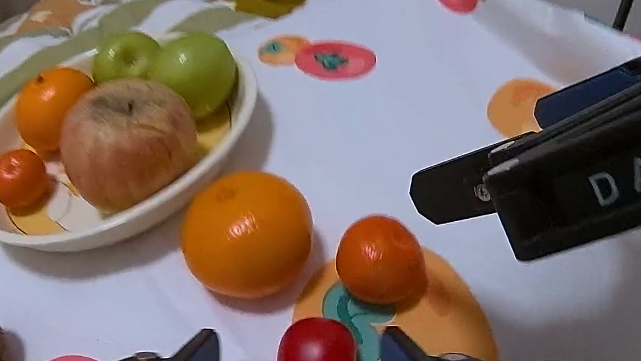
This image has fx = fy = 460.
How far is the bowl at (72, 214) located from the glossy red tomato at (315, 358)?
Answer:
17.1 centimetres
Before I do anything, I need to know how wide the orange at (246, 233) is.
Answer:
5.7 centimetres
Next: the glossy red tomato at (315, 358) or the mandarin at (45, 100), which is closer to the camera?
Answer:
the glossy red tomato
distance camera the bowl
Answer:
24.8 centimetres
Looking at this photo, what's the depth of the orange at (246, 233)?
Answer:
18.5 centimetres
